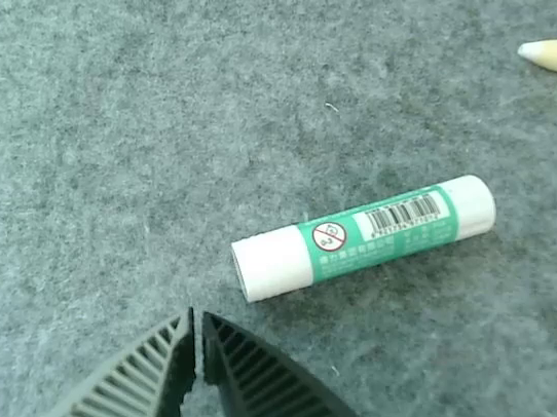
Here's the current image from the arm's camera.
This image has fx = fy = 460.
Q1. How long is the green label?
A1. About 46 millimeters.

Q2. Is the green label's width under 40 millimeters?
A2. Yes.

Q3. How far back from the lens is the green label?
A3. About 139 millimeters.

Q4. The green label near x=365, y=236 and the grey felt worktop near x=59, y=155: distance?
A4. About 110 millimeters.

